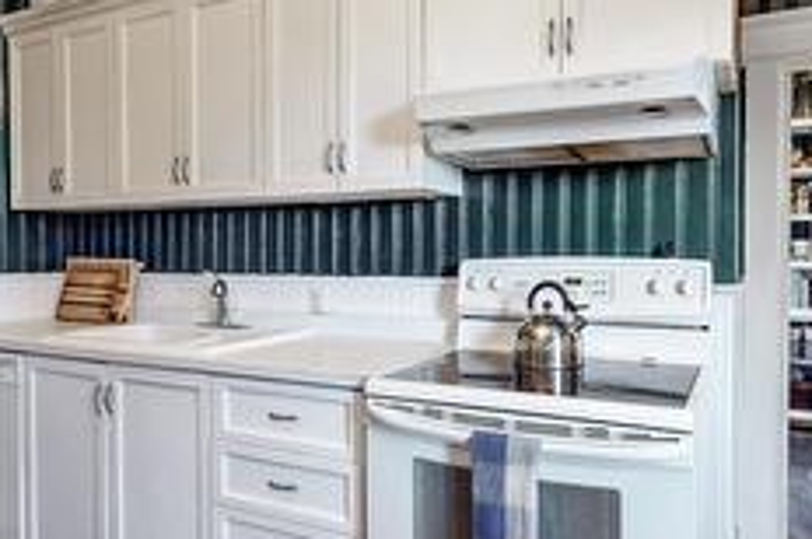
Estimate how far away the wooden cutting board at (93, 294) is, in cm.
317.2
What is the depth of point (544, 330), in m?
1.870
